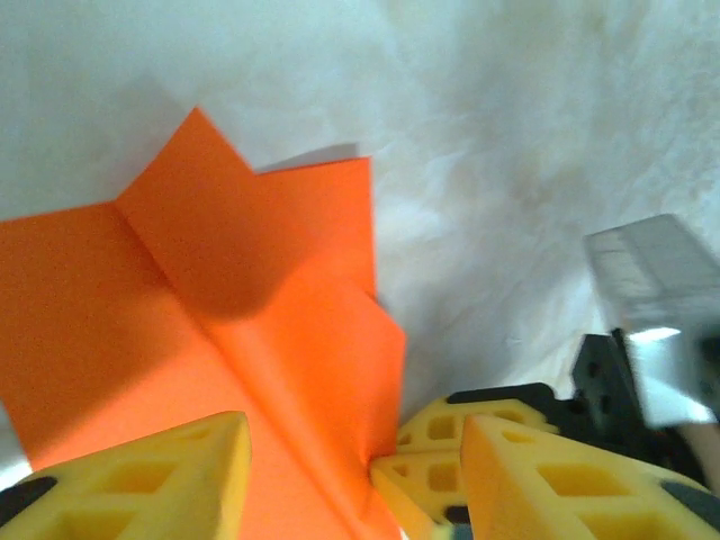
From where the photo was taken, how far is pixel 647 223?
0.118m

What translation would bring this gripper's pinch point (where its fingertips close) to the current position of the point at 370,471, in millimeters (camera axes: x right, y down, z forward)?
(6, 37, 64)

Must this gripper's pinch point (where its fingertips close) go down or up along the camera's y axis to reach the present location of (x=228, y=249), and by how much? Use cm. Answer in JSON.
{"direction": "up", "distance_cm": 4.0}

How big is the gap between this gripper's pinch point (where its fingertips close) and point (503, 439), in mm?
31

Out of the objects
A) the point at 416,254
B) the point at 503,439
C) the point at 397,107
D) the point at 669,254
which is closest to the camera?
the point at 503,439

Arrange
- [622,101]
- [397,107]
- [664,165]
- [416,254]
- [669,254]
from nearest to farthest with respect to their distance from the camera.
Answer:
1. [669,254]
2. [397,107]
3. [416,254]
4. [622,101]
5. [664,165]

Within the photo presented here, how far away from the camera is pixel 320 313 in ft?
0.417

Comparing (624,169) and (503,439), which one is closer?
(503,439)

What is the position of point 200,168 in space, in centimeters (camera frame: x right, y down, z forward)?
(-3.4, -2.4, 9.8)

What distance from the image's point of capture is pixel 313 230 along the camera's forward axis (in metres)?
0.122

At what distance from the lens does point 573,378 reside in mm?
175

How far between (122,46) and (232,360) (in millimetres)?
74

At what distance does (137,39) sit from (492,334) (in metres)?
0.174

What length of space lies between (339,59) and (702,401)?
0.390ft

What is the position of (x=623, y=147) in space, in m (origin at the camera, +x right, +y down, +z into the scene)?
(0.155, -0.072, 0.251)

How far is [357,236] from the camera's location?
0.133 metres

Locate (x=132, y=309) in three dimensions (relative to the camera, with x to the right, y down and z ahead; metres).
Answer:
(-0.049, 0.008, 0.098)

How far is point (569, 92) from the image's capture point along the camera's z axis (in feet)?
0.652

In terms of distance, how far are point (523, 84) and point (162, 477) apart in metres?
0.179

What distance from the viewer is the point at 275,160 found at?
11.2cm

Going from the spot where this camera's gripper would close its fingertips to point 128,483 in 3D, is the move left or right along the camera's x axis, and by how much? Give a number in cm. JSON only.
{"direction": "left", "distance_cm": 3.8}

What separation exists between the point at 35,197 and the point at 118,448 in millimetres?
49

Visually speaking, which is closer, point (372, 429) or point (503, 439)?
point (503, 439)

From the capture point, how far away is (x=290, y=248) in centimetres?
11.6

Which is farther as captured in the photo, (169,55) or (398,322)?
(398,322)

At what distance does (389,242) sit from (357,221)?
0.018m

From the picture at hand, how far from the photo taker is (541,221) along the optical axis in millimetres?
209
